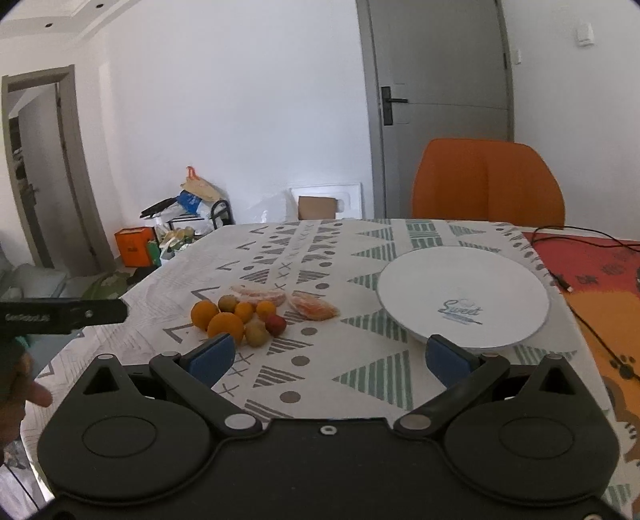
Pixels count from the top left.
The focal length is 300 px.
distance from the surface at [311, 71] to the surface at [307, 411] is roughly 181cm
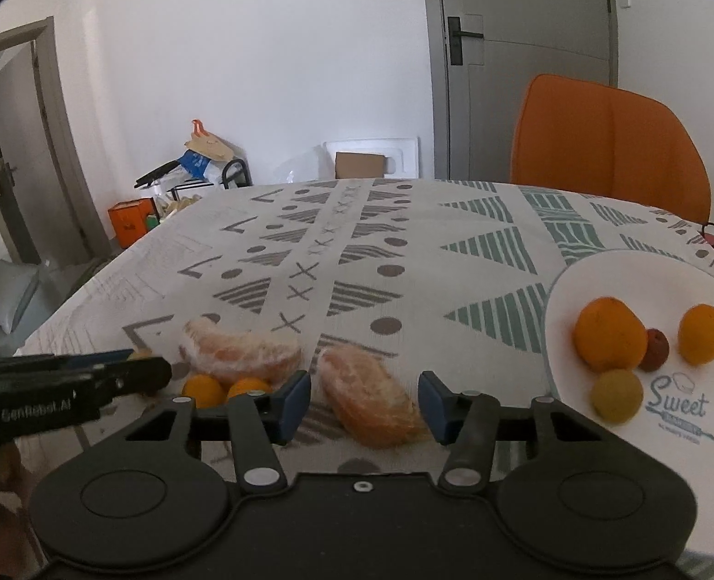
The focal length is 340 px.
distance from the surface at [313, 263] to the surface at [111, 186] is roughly 267cm
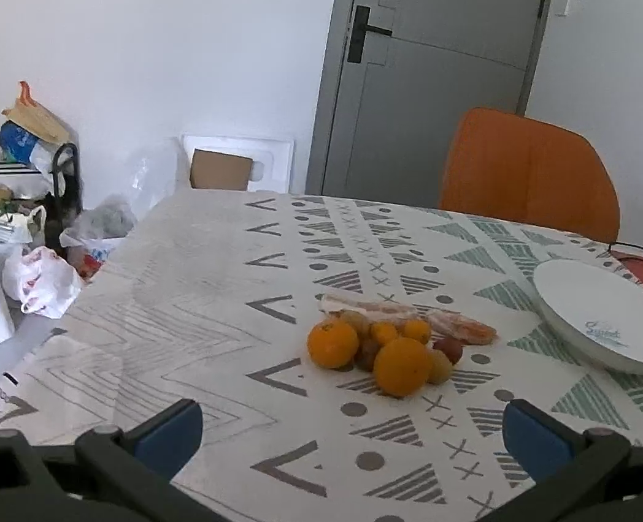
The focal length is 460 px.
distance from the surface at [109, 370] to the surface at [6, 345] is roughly 137cm
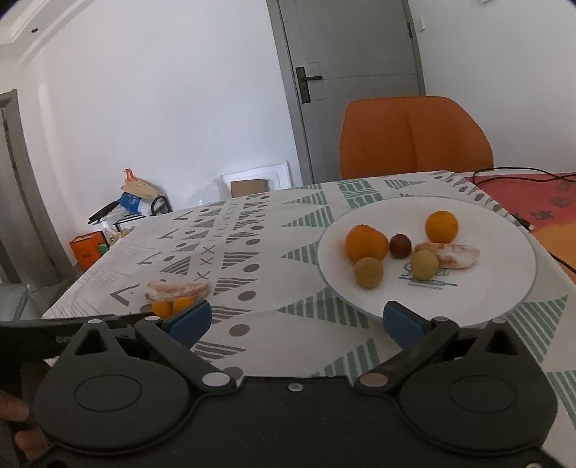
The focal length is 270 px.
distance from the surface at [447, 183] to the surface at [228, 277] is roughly 38cm
